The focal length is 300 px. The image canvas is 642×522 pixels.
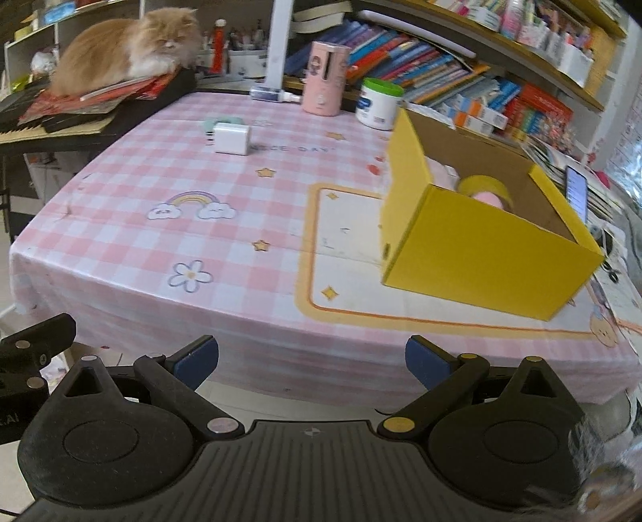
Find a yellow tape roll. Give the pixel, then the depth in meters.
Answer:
(483, 189), 0.312 meters

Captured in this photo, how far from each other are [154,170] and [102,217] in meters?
0.109

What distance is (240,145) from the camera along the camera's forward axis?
0.401 m

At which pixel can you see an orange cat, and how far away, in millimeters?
(124, 52), 446 millimeters

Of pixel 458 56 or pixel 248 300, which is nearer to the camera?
pixel 248 300

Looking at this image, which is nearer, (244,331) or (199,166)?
(244,331)

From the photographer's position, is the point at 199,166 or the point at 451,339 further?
the point at 199,166

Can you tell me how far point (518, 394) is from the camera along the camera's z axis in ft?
0.195

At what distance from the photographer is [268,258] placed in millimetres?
287

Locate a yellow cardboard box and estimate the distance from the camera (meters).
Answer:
(481,245), 0.226 meters

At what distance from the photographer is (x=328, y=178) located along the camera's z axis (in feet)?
1.319

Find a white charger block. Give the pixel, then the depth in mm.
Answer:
(231,139), 393 mm

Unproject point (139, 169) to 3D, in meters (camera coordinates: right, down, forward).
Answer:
(-0.241, -0.140, 0.362)

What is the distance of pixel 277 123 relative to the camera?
0.521m

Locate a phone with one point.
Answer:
(576, 193)

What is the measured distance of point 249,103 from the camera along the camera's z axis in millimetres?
586

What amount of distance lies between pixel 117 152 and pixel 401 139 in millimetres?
425

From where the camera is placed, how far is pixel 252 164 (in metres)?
0.401

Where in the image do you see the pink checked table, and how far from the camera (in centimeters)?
(132, 241), 27.3 centimeters

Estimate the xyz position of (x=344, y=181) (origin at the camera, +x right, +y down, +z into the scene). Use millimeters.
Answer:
(49, -120, 404)

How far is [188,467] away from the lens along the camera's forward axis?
44mm

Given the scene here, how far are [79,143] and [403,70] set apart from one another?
0.759m

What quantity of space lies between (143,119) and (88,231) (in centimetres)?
34.3
